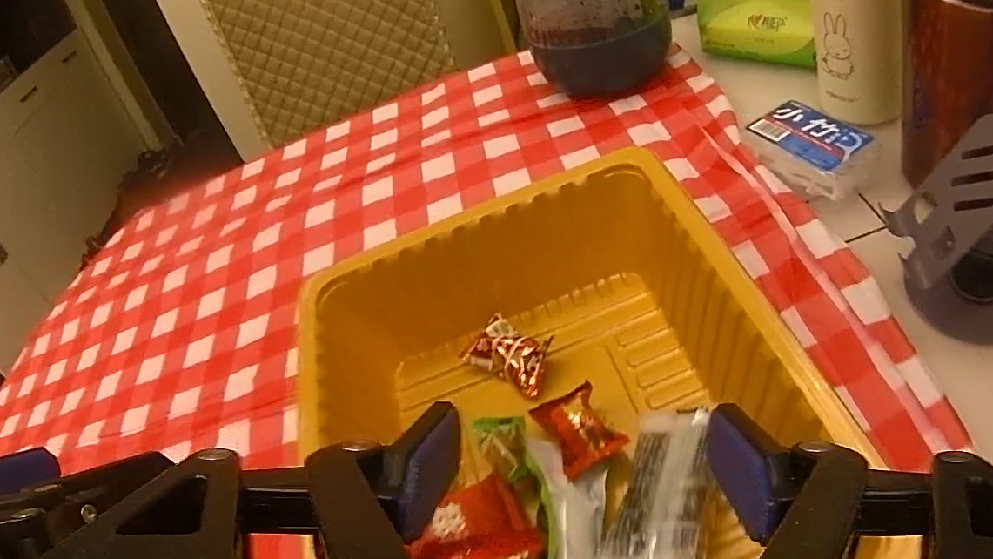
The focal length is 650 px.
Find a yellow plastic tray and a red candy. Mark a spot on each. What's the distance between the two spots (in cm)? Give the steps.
Yellow plastic tray: pixel (375, 284), depth: about 35.3 cm
Red candy: pixel (509, 353), depth: about 34.2 cm
Gap across the image: about 8.5 cm
Depth gap = 35.3 - 34.2 = 1.1 cm
Total distance = sqrt(gap across the image^2 + depth gap^2) = sqrt(8.5^2 + 1.1^2) = 8.6 cm
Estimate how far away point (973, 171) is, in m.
0.276
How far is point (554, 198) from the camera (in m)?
0.360
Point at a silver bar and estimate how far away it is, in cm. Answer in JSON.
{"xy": [658, 492], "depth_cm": 24.7}
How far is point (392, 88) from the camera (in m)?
1.197
